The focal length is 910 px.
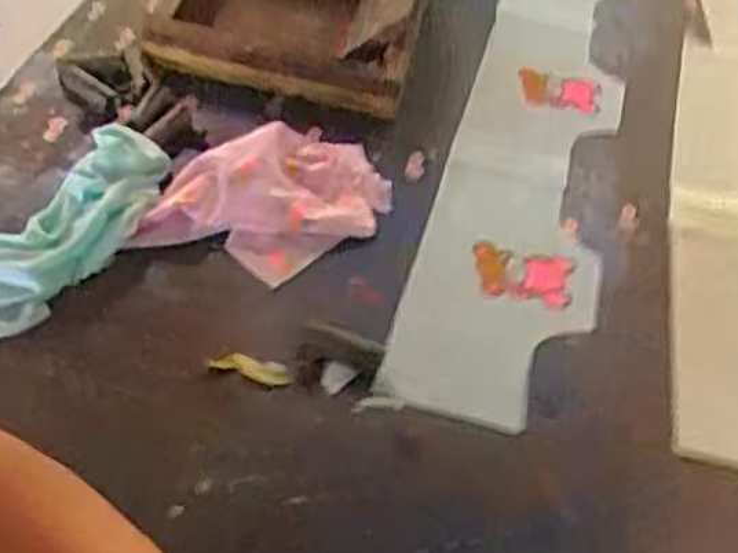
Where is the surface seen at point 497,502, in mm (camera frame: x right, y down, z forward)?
(89, 156, 628)

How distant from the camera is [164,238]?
761 mm

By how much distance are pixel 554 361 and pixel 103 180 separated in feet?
1.334

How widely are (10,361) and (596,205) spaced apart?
526mm

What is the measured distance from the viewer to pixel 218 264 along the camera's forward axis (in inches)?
29.82

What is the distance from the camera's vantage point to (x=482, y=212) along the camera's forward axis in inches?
33.06

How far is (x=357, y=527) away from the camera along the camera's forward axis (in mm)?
609

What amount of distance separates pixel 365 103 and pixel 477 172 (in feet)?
0.435

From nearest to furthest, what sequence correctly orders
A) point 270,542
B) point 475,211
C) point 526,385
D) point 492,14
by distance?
point 270,542
point 526,385
point 475,211
point 492,14

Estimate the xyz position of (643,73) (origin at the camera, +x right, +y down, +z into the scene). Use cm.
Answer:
(26.9, -19.9, 89.0)

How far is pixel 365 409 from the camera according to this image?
675mm

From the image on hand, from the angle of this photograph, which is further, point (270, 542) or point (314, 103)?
point (314, 103)

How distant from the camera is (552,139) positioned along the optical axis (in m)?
1.011

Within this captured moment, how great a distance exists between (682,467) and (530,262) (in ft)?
0.699

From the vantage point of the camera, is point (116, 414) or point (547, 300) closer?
point (116, 414)

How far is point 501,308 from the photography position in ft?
2.507

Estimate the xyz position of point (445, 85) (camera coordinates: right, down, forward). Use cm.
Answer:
(7.7, -19.3, 91.9)

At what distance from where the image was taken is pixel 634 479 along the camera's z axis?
0.646m

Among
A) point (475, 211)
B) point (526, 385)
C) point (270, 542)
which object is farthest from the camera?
point (475, 211)

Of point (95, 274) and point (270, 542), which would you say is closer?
point (270, 542)

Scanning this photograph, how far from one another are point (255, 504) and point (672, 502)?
11.36 inches

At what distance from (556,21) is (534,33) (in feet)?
0.164

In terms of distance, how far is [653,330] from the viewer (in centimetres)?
73.2
